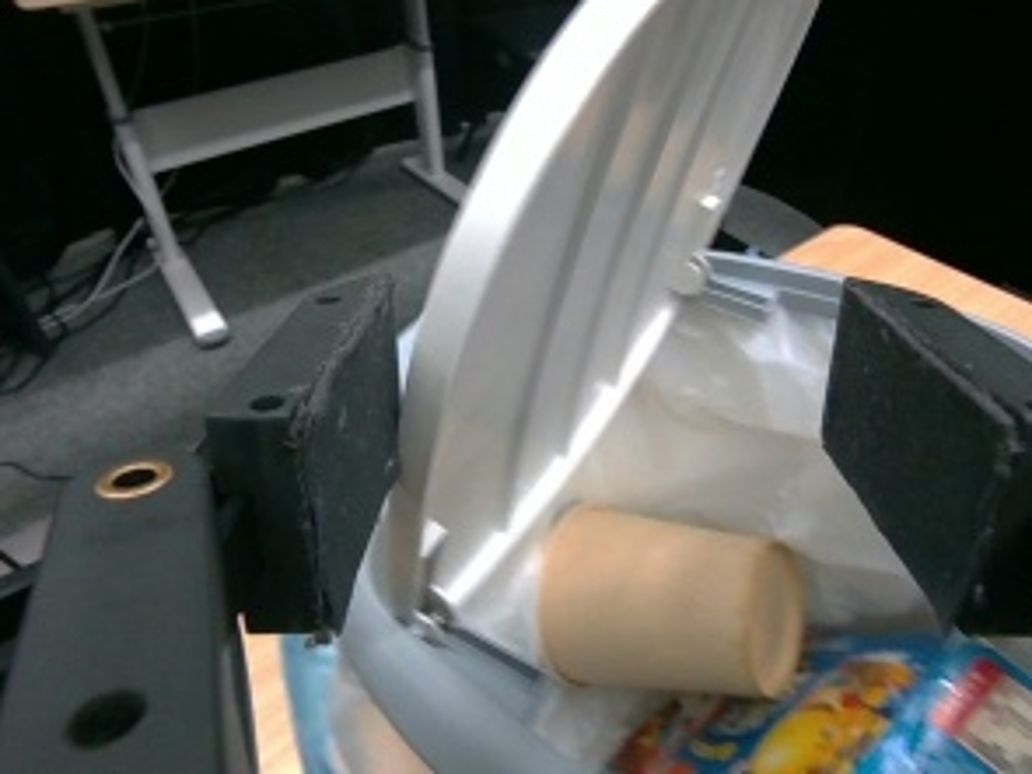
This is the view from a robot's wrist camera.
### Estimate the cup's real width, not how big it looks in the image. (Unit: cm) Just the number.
5.7

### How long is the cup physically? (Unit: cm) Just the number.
10.3

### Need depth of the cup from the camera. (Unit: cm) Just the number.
26.5

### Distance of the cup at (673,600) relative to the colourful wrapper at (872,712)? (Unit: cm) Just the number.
7.1

